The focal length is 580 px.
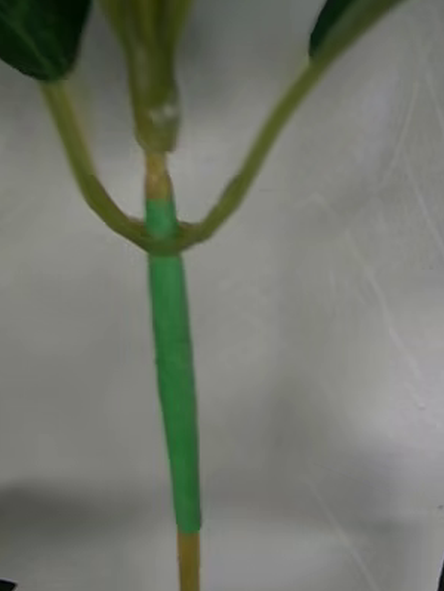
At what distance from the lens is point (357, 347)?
0.347 feet

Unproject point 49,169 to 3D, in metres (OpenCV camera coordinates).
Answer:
(-0.028, -0.021, 0.092)

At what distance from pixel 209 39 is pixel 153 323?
4.8cm

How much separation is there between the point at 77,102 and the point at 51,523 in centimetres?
8.5

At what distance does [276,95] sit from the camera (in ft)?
0.293

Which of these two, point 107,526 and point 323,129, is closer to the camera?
point 323,129

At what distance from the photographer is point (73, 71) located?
8.7 cm

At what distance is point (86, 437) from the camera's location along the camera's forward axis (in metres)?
0.112

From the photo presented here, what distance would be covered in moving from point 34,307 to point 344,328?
55 mm

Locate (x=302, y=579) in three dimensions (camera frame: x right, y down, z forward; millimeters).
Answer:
(17, 60, 126)

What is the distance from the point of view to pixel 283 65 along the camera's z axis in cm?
8.8

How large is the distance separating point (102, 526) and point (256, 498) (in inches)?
1.27

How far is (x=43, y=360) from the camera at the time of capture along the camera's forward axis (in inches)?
4.15

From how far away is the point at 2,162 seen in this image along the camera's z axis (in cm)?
9.2

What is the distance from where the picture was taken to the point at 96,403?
109 mm

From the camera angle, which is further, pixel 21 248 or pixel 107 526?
pixel 107 526

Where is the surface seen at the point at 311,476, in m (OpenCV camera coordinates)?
(0.017, 0.035, 0.116)

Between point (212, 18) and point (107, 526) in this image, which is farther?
point (107, 526)

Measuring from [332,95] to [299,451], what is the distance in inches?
2.55

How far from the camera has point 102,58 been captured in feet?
0.283
